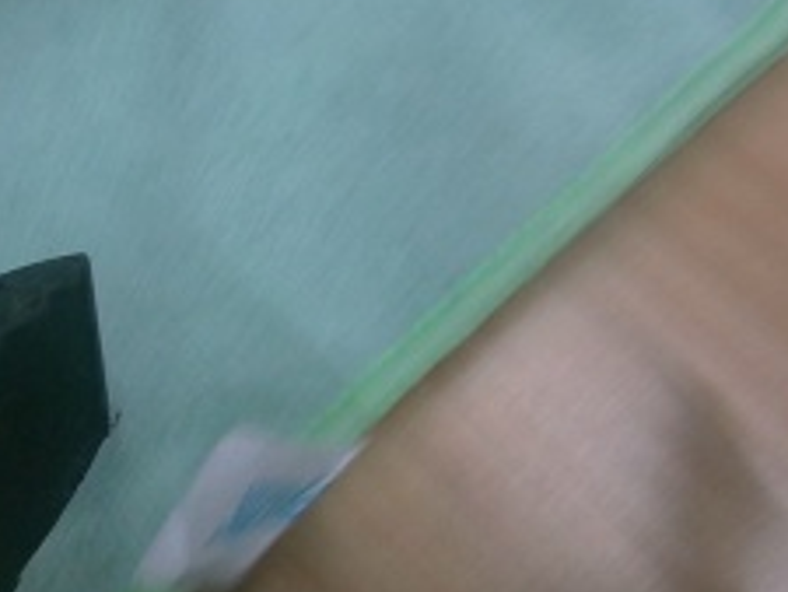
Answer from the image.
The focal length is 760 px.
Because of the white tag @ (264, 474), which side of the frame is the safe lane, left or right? right
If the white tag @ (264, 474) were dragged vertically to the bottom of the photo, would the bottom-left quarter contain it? yes
